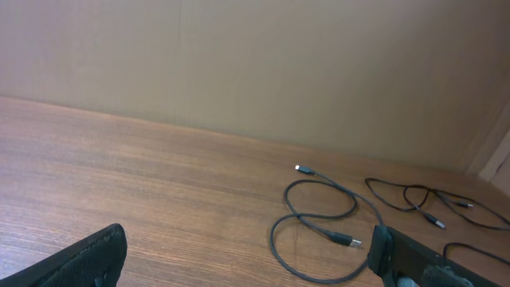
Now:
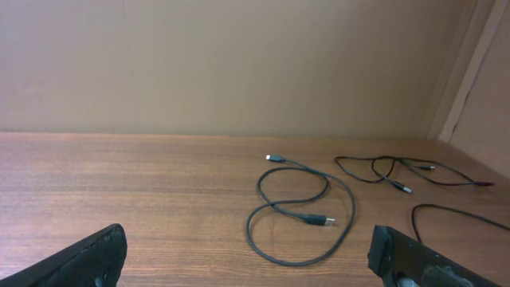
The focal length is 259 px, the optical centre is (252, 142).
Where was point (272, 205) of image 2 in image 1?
[298, 216]
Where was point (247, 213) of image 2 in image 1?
[272, 220]
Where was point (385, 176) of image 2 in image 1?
[417, 206]
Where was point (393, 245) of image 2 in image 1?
on the gripper
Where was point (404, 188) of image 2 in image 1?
[437, 222]
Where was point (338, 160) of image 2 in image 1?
[368, 182]
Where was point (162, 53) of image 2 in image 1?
[209, 50]
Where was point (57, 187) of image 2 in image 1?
[96, 164]
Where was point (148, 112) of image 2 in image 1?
[186, 105]
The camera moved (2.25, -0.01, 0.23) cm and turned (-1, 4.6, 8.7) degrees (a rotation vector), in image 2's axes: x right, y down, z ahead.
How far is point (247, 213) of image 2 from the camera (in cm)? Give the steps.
Same point in image 1: (272, 220)
Lens distortion: small
Corrected for the turn = (272, 220) rotated by (1, -4.6, -8.7) degrees = (262, 212)
Shift in x = 262 - 247 = 15 px
Pixels from centre = 262 - 252 = 10 px
Depth = (focal length · move right - pixels from centre · move ahead) / shift = (259 · 2.25 - 10 · 0.23) / 15 = (582.75 - 2.3) / 15 = 580.45 / 15 = 38.7 cm
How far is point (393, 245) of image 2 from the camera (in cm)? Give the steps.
Same point in image 1: it moves with the camera, so can't triangulate
Depth by eye ≈ 8.4 cm
